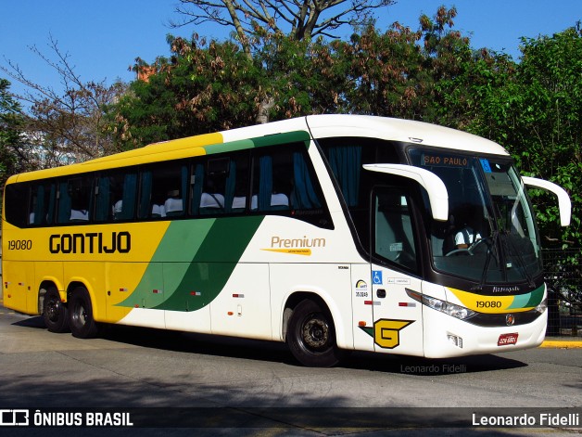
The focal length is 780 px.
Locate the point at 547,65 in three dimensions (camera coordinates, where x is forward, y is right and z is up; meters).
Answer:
(16.20, 5.33, 3.18)

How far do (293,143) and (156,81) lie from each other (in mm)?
14219

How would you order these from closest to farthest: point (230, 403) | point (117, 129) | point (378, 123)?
point (230, 403), point (378, 123), point (117, 129)

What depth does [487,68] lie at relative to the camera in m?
17.7

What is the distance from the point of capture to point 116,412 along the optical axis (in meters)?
8.03

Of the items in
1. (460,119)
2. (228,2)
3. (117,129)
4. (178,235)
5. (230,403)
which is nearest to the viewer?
(230,403)

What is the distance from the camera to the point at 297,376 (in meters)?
10.5

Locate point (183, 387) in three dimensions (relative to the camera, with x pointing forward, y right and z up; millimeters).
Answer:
(9677, -1343, -2098)

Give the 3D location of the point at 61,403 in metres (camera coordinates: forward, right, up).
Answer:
(8.63, -2.54, -2.05)

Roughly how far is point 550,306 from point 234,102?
11.8m

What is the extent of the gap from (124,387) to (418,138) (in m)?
5.04

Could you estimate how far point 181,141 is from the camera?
1402 centimetres

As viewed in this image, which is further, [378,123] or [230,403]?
[378,123]

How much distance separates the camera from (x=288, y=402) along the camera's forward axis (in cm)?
854

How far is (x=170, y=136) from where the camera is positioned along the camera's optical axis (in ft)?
81.7

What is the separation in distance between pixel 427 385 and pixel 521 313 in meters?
1.83

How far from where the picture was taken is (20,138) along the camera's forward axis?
3613cm

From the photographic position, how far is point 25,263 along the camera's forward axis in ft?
59.8

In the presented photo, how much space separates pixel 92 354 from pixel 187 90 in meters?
12.5

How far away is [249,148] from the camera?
1240 centimetres

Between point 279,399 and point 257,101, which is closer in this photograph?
point 279,399

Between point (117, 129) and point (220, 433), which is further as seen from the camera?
point (117, 129)

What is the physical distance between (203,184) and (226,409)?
5.71 m
